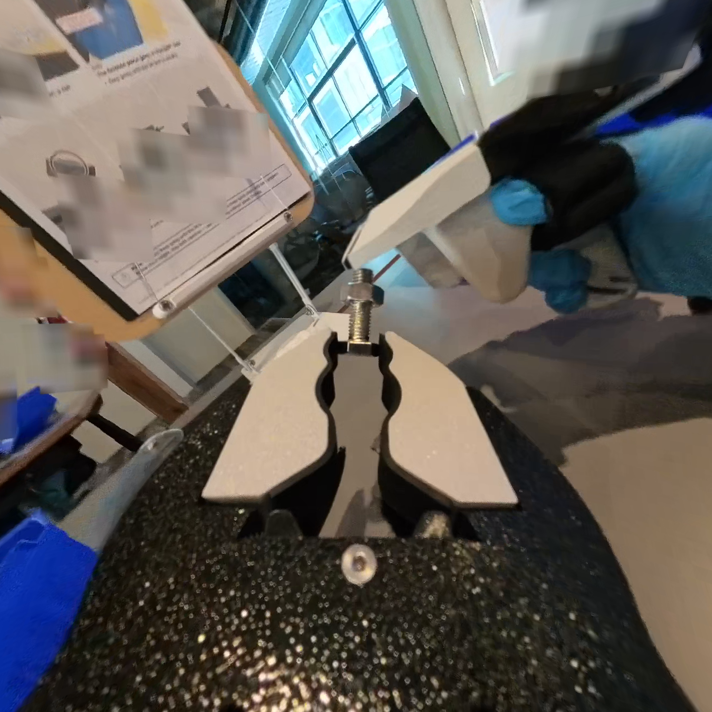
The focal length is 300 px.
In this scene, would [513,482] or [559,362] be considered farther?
[559,362]

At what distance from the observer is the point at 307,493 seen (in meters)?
0.070

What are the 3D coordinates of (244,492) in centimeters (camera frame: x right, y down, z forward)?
(-2.4, 2.9, 6.4)

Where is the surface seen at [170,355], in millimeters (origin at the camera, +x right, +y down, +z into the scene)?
(-2100, -6, 3387)

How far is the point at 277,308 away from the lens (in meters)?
4.060

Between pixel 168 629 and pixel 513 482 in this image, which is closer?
pixel 168 629

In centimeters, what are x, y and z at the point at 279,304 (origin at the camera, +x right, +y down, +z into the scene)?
(-103.9, -70.2, 405.1)

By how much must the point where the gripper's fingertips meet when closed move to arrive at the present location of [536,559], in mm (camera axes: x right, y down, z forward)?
(32, 46, -90)

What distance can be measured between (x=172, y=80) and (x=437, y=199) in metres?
0.425

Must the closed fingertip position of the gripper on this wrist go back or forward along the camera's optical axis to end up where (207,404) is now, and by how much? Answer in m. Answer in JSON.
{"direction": "forward", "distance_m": 0.349}

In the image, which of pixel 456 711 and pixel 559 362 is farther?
pixel 559 362

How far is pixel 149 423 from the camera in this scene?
3377mm

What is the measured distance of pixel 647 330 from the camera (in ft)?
0.590

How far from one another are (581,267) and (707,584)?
0.126m

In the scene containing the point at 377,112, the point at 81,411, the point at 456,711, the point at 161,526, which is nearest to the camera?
the point at 456,711

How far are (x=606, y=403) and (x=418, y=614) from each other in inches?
6.81

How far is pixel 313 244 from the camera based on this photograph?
3.080 meters

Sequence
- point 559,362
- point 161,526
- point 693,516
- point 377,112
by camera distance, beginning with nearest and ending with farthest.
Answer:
1. point 161,526
2. point 693,516
3. point 559,362
4. point 377,112

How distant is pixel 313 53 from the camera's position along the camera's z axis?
4.483 m

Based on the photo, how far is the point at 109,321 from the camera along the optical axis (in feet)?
1.065

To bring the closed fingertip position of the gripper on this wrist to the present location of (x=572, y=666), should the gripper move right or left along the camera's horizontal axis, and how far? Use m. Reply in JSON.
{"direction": "right", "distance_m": 0.029}

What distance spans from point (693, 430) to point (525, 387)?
75mm

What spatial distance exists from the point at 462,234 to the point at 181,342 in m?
3.901

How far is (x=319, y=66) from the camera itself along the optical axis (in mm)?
4571

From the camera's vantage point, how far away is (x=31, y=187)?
0.288 metres

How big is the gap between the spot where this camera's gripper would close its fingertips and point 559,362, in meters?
0.145

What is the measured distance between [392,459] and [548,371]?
0.565 ft
